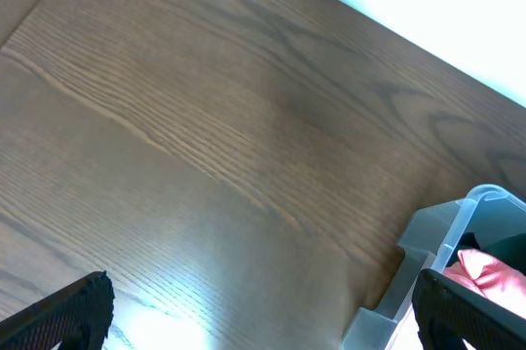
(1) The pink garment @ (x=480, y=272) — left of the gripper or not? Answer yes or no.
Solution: no
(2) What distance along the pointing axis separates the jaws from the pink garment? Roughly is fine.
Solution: 7 inches
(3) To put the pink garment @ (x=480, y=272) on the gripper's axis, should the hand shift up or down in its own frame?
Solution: down
